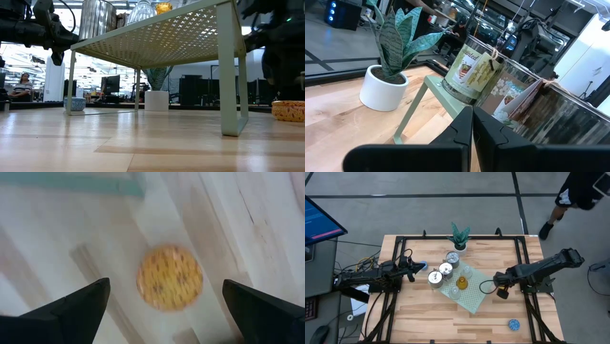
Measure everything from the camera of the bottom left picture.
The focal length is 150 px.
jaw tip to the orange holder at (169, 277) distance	3.2 centimetres.
